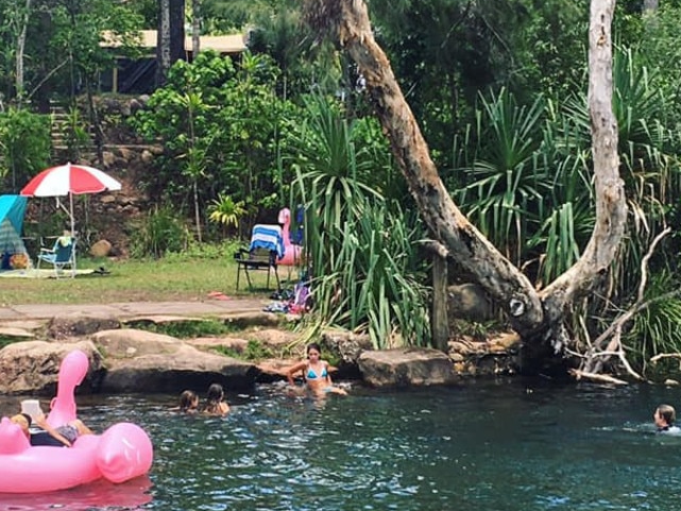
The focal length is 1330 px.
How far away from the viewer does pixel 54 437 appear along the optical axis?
11.5m

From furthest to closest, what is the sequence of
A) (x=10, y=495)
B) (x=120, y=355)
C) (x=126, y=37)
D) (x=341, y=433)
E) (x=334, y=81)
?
(x=126, y=37) → (x=334, y=81) → (x=120, y=355) → (x=341, y=433) → (x=10, y=495)

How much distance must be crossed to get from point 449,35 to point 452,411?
6.94 m

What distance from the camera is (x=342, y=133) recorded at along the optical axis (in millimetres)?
17621

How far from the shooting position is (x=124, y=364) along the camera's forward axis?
15.5 meters

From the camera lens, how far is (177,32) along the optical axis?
101 feet

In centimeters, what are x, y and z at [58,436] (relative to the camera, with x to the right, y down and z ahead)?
(-242, 155, 1151)

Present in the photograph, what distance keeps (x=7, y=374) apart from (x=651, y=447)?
7.21m

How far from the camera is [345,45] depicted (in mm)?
16175

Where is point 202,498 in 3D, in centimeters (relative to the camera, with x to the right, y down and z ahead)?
(-112, 197, 1084)

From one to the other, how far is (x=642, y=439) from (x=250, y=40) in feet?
56.7

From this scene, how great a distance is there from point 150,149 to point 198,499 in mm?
17893

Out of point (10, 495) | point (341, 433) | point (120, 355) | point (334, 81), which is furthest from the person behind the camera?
point (334, 81)

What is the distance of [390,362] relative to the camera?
16.2 meters

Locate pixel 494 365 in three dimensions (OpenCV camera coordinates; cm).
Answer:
(200, 143, 1732)

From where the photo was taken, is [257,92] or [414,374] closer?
[414,374]

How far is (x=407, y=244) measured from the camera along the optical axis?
57.6ft

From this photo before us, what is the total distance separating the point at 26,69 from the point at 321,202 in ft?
43.2

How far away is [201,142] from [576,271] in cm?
1175

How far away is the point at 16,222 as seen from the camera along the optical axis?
948 inches

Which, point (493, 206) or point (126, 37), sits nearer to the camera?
point (493, 206)

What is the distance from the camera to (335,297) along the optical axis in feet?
57.3

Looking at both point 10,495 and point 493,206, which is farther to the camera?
point 493,206
